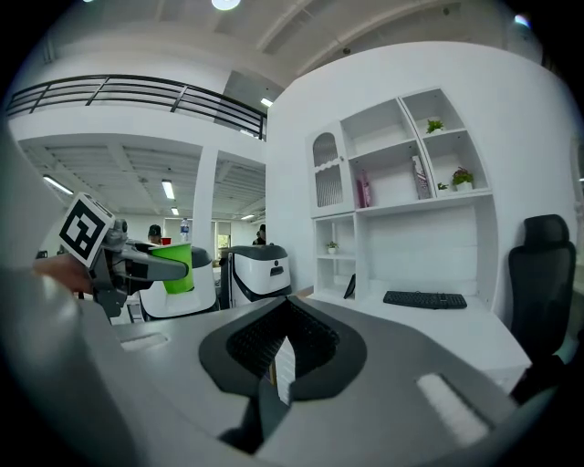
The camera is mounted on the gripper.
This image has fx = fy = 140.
quick check: the spot at pixel (244, 223) or the spot at pixel (366, 288) closer to cam?
the spot at pixel (366, 288)
So how far away from us is the spot at pixel (276, 268) in this picture? A rough figure will do. Spell it out.
one hundred eighteen centimetres
Of the spot at pixel (339, 173) and the spot at pixel (182, 121), which lies nearer to the camera?
the spot at pixel (339, 173)
Say the depth of the spot at pixel (318, 108). A rough figure will do. Spell it out.
one hundred eighteen centimetres
Find the depth of the spot at pixel (319, 204). A rough figure will do. Spell it out.
eighty-five centimetres
